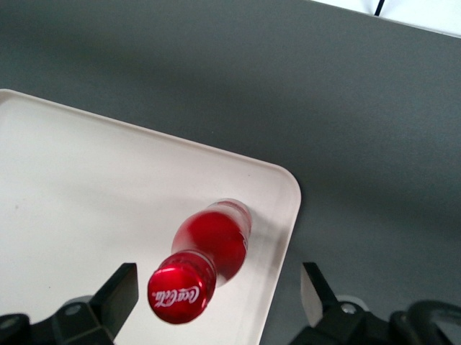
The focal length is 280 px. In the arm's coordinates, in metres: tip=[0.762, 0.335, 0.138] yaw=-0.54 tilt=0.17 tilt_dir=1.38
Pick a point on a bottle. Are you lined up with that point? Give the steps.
Bottle: pixel (210, 242)
Where the gripper would land: (216, 267)
Gap right in the image ≈ -0.004 m
Gap up in the image ≈ 0.011 m
Image right, in the arm's axes = (cos(yaw), sin(yaw)) = (cos(-0.54), sin(-0.54)) = (0.858, -0.514)
Image up, in the arm's axes = (-sin(yaw), cos(yaw)) = (0.514, 0.858)
Move = gap right × image right + gap up × image up = -0.004 × (0.858, -0.514) + 0.011 × (0.514, 0.858) = (0.002, 0.011) m
Goal = tip + move = (0.762, 0.335) + (0.002, 0.011) = (0.764, 0.346) m
Distance to move = √(0.002² + 0.011²) = 0.011 m
Lined up (within 0.02 m)? 0.011 < 0.02, so yes
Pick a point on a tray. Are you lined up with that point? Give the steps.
Tray: pixel (98, 190)
Where the gripper would land: (216, 267)
Gap right in the image ≈ -0.154 m
Gap up in the image ≈ 0.041 m
Image right, in the arm's axes = (cos(yaw), sin(yaw)) = (cos(-0.54), sin(-0.54)) = (0.858, -0.514)
Image up, in the arm's axes = (-sin(yaw), cos(yaw)) = (0.514, 0.858)
Move = gap right × image right + gap up × image up = -0.154 × (0.858, -0.514) + 0.041 × (0.514, 0.858) = (-0.111, 0.114) m
Goal = tip + move = (0.762, 0.335) + (-0.111, 0.114) = (0.651, 0.449) m
Distance to move = √((-0.111)² + 0.114²) = 0.159 m
Lined up (within 0.02 m)? 0.159 ≥ 0.02, so no
